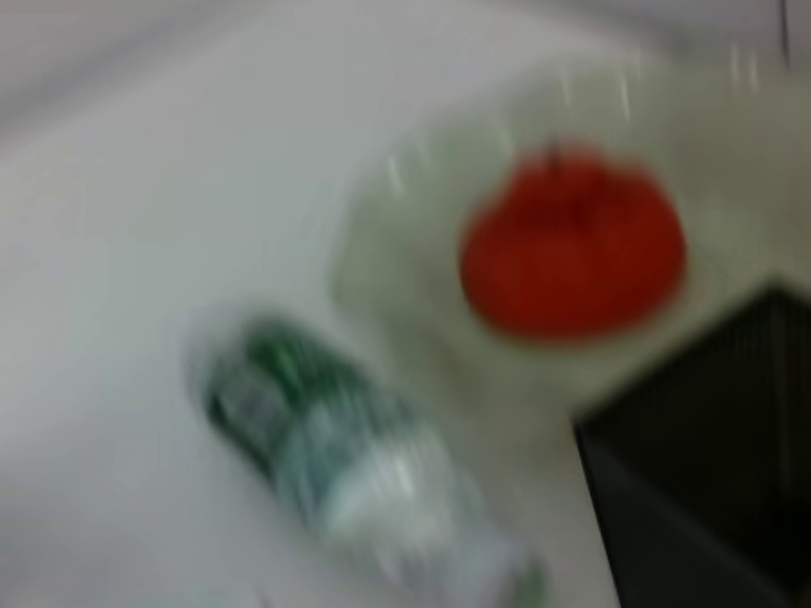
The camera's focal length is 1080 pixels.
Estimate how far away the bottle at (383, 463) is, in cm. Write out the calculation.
Real span ≈ 5.6 cm
Edge pixels: (318, 534), (423, 421)
Span in the image = √((423 − 318)² + (534 − 421)²) = 154 px
Depth = focal length × real span / span in the image = 1080 × 5.6 / 154 = 39.3 cm
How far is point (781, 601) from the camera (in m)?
0.247
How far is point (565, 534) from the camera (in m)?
0.392
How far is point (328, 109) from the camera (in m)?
0.709
